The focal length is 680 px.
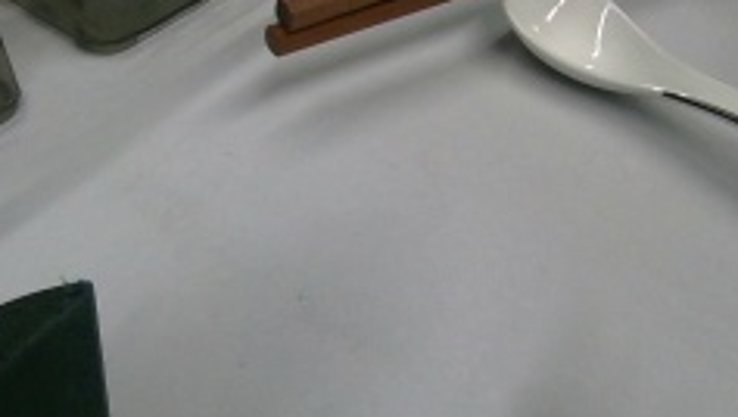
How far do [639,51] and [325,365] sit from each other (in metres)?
0.149

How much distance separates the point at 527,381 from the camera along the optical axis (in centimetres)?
14.9

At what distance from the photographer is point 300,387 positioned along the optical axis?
0.463ft

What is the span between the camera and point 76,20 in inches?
7.91

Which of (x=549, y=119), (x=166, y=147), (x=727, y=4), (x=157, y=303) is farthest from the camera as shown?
(x=727, y=4)

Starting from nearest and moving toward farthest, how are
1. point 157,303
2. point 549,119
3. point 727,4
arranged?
point 157,303 → point 549,119 → point 727,4

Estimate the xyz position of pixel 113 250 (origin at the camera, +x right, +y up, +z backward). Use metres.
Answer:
(-0.060, -0.010, -0.159)

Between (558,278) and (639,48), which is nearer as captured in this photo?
(558,278)

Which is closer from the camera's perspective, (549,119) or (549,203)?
(549,203)

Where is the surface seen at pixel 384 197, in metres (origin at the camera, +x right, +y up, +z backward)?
(0.004, 0.003, -0.181)

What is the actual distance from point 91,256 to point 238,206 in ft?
0.121

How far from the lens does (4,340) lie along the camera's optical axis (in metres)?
0.071

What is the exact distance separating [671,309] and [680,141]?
6.8 centimetres

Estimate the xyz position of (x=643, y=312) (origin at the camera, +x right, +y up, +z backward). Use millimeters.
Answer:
(68, -26, -166)

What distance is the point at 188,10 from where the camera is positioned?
22.6 cm

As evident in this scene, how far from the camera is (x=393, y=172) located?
188mm

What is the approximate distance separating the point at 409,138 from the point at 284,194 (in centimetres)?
4.2

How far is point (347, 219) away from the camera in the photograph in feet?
0.572

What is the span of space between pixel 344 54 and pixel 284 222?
0.241 feet

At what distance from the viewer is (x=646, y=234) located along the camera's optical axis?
184mm

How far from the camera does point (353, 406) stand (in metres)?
0.140

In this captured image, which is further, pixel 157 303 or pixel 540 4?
pixel 540 4

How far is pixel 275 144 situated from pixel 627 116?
112 mm
